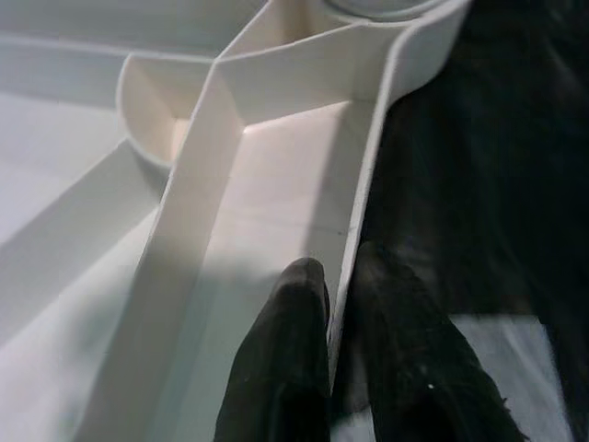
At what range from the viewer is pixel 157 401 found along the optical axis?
0.12 m

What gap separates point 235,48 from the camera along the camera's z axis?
0.15 meters

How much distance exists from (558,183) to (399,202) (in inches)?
2.06

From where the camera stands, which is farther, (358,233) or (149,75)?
(149,75)

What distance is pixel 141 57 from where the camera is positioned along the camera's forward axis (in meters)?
0.14

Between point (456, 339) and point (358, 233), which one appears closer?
point (456, 339)

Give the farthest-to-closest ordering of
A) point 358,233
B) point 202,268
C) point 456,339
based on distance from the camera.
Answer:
1. point 202,268
2. point 358,233
3. point 456,339

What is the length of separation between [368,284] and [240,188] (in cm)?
9.2

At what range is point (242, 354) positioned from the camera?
6.7 cm

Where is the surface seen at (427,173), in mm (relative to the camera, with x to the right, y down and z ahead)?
(46, -17, 132)

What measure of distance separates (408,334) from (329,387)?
0.056 feet

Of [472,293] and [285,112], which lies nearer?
[472,293]

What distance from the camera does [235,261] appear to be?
0.455 ft

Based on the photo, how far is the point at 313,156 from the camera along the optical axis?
0.493 ft

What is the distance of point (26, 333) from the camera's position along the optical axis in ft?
0.47

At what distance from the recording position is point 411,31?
0.406 ft

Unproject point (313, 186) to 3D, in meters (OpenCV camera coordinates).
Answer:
(0.006, -0.013, 0.143)

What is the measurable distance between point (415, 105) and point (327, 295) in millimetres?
92

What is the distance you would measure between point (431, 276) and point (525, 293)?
0.03 m

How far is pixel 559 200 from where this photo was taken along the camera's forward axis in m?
0.12

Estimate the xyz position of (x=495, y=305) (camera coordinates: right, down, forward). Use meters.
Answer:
(0.058, 0.025, 0.108)

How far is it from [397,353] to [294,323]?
19 mm

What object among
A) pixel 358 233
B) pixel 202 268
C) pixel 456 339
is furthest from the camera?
pixel 202 268
